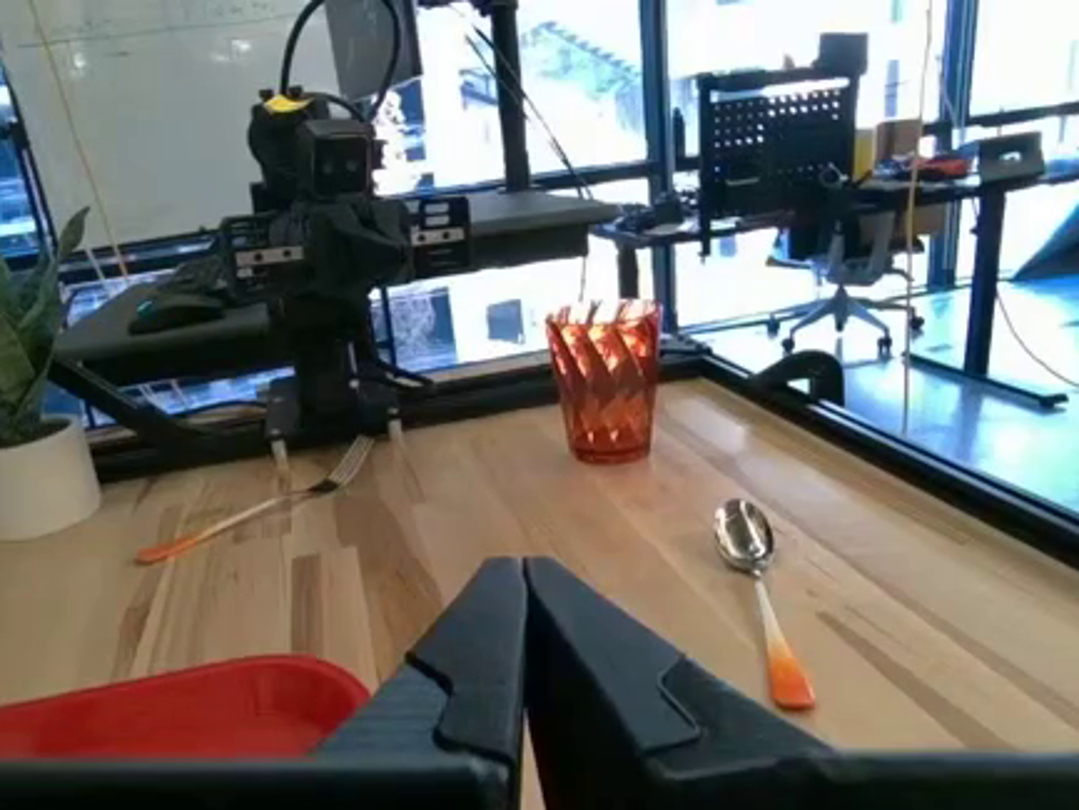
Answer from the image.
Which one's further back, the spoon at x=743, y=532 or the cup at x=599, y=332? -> The cup
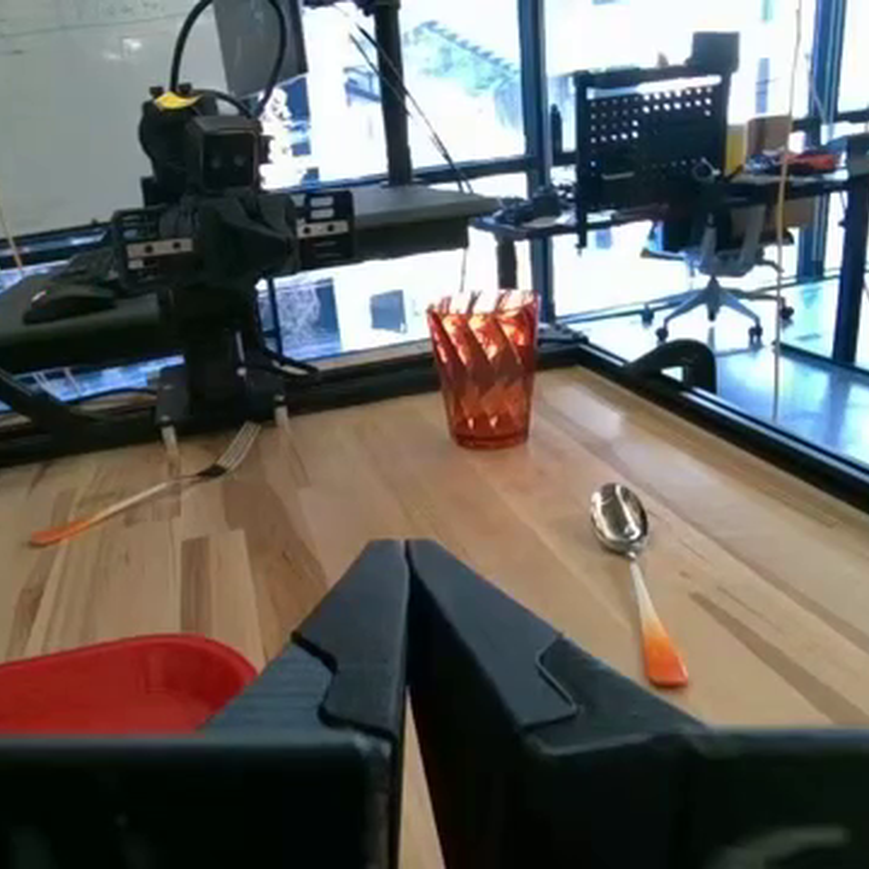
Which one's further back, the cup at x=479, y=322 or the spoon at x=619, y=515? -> The cup
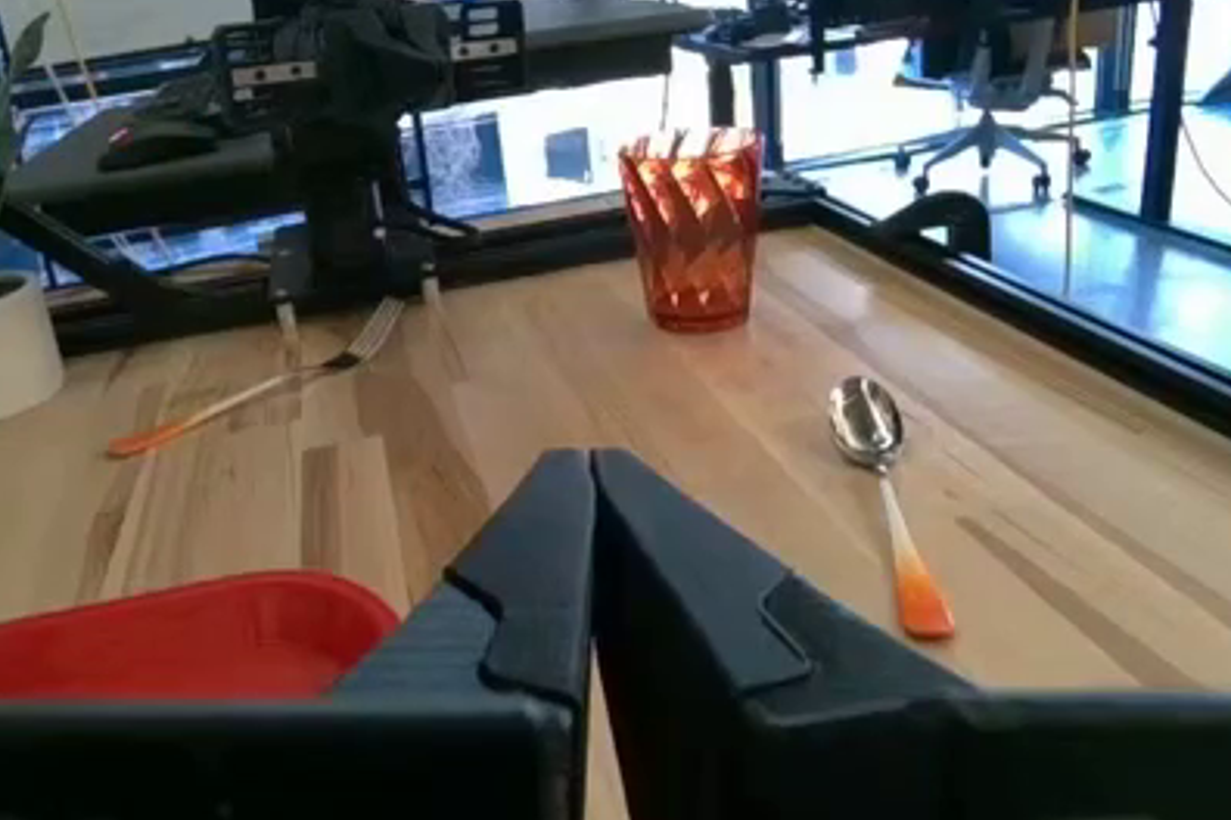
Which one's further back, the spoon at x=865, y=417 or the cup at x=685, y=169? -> The cup
